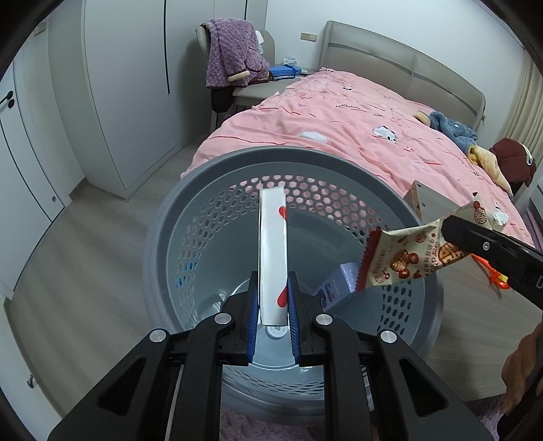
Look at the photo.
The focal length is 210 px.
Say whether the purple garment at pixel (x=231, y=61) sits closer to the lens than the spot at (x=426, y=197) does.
Nope.

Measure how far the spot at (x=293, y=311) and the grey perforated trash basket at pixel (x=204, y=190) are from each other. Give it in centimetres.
I get 15.3 cm.

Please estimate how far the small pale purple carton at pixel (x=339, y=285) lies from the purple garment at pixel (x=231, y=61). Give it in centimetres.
Roughly 116.1 cm.

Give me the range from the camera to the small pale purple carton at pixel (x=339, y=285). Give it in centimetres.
27.3 cm from the camera.

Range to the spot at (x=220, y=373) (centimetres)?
Depth: 5.8 cm.

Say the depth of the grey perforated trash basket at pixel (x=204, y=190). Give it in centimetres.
Roughly 19.5 cm.

